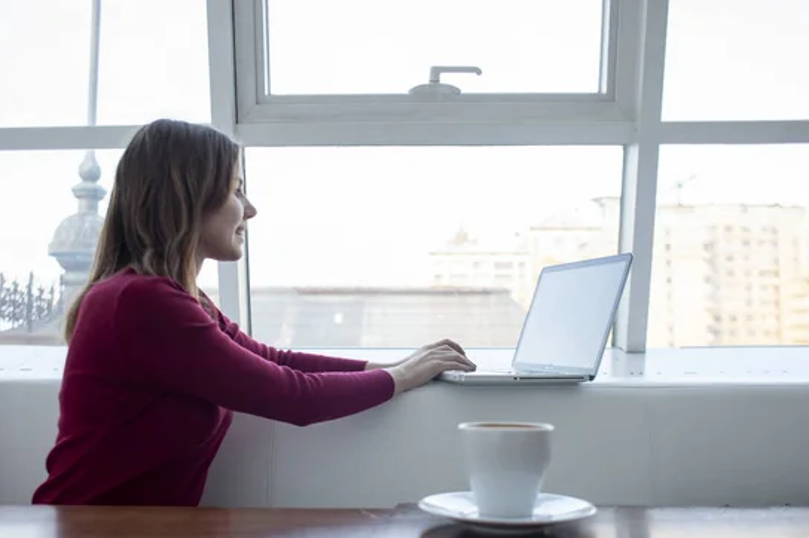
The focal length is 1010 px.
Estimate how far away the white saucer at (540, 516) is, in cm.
96.7
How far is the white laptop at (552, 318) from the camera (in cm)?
207.8
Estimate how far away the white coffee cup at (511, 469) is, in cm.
92.7
